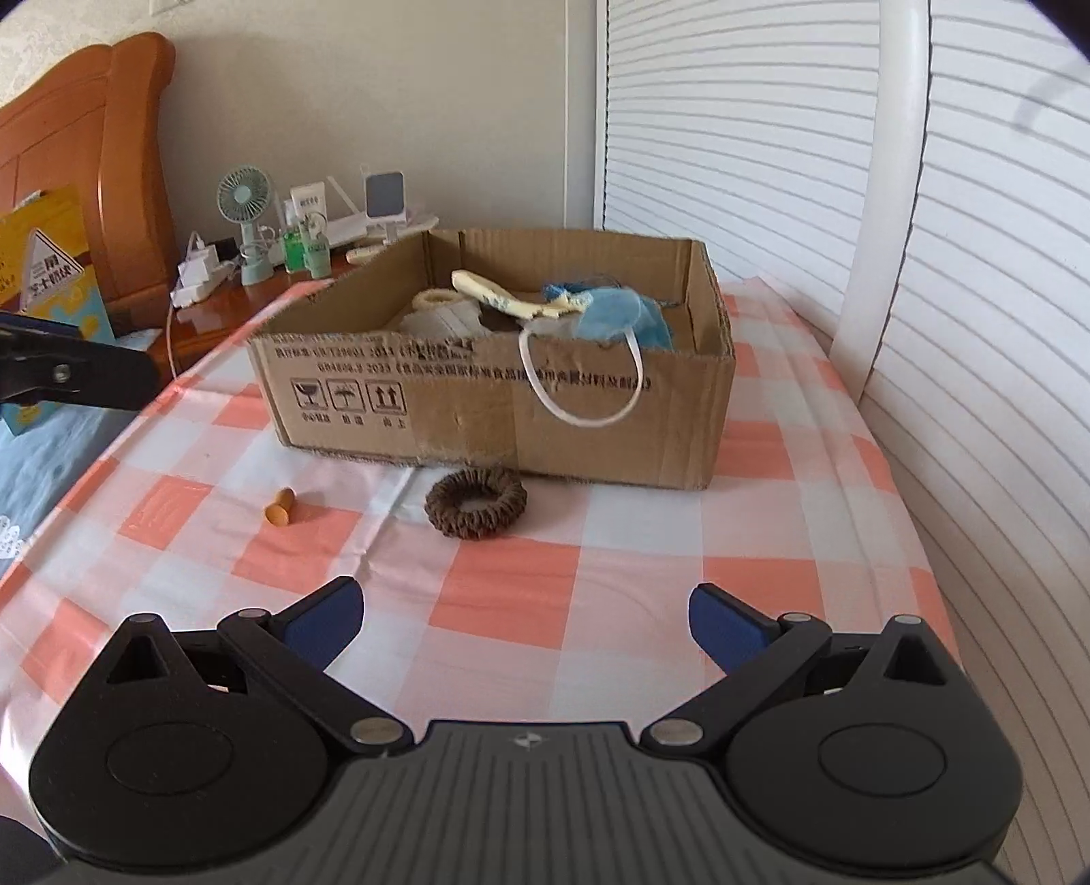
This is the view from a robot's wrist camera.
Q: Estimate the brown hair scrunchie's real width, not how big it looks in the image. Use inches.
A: 1.9
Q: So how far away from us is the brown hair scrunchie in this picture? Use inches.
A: 9.8
